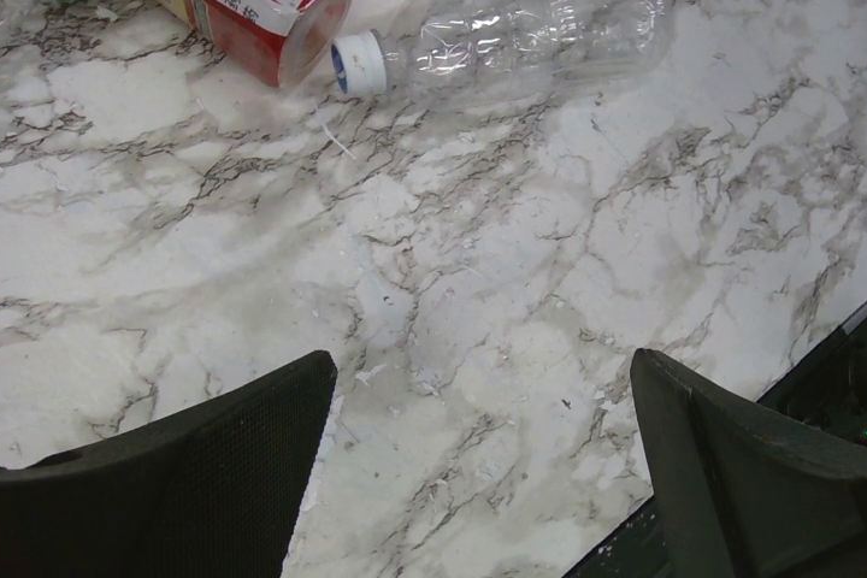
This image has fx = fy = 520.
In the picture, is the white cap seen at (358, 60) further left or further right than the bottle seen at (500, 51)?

left

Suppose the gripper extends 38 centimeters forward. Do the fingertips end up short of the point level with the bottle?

no

